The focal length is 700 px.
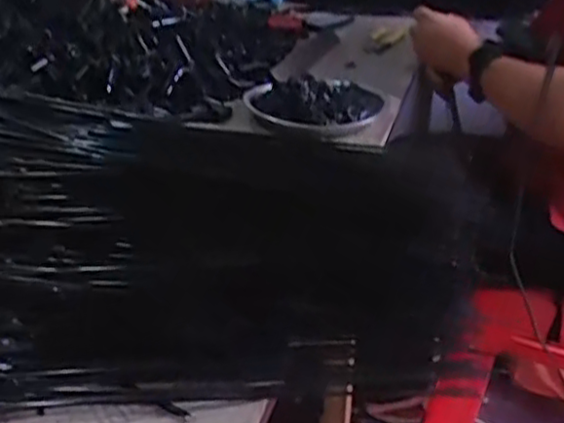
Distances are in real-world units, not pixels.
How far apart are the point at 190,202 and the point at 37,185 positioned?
0.107m

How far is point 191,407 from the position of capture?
43.4cm

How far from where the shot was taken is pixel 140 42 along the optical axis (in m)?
1.020

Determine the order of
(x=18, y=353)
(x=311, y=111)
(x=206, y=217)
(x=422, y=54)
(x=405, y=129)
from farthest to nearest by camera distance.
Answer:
(x=405, y=129) → (x=422, y=54) → (x=311, y=111) → (x=206, y=217) → (x=18, y=353)

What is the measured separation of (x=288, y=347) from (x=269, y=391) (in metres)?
0.041

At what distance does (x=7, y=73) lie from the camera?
92.6 centimetres

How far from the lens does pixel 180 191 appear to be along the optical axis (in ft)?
1.624

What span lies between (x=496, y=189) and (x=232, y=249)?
670 mm

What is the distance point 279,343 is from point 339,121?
1.446ft

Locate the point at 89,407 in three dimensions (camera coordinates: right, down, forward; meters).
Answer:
(-0.120, 0.122, 0.435)

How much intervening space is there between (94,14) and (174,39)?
13.2cm

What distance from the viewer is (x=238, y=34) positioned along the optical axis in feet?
3.924

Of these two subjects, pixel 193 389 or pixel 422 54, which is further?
pixel 422 54

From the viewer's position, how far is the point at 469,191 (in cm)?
108.3

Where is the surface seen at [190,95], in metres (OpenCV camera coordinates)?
(-0.124, -0.158, 0.948)

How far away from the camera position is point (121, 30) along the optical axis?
1037 millimetres

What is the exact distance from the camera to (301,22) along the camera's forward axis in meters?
1.375

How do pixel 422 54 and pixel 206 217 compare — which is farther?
pixel 422 54

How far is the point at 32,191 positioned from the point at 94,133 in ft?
0.230

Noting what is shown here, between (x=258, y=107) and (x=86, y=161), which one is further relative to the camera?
(x=258, y=107)

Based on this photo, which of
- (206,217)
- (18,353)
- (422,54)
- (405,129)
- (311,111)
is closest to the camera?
(18,353)

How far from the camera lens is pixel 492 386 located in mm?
1604

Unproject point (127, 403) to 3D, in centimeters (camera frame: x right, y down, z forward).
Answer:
(-9.7, 12.0, 43.8)
